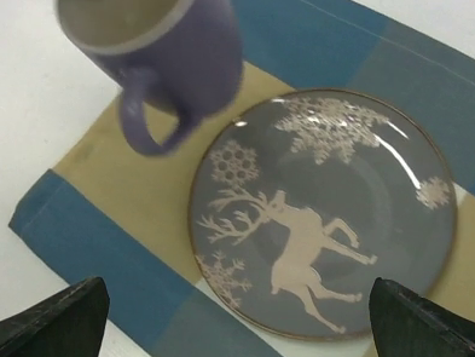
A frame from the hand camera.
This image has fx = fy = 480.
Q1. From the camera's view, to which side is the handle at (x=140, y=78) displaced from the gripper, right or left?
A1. left

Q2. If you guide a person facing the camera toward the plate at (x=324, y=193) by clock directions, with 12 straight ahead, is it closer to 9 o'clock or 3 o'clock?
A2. 9 o'clock

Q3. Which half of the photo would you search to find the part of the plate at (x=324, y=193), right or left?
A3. right

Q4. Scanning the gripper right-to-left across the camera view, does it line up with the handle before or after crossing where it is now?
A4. after

